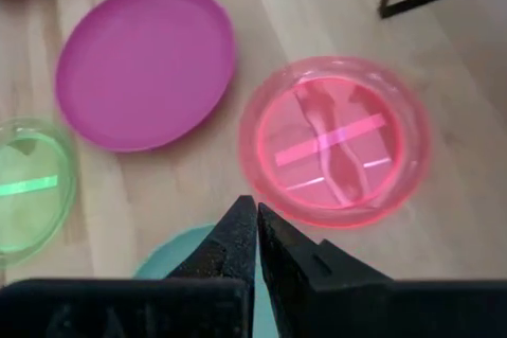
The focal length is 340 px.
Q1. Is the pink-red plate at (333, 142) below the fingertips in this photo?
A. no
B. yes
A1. A

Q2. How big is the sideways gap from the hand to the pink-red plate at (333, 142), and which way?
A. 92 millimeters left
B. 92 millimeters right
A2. B

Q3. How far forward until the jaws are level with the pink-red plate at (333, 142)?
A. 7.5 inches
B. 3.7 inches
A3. A

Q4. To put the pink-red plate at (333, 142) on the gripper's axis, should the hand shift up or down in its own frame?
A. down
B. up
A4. A

